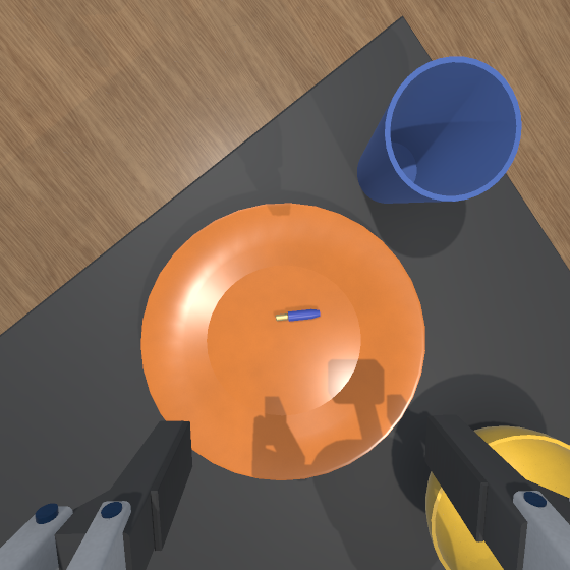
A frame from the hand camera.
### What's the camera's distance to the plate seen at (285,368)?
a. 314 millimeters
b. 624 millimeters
a. 314 millimeters

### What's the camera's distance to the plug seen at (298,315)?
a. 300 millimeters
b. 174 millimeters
a. 300 millimeters

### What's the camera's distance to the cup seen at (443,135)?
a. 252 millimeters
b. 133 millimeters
a. 252 millimeters

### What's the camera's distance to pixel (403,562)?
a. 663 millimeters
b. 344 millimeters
b. 344 millimeters

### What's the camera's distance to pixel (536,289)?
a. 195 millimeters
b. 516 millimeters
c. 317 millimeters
c. 317 millimeters

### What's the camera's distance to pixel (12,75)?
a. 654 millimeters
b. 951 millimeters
b. 951 millimeters

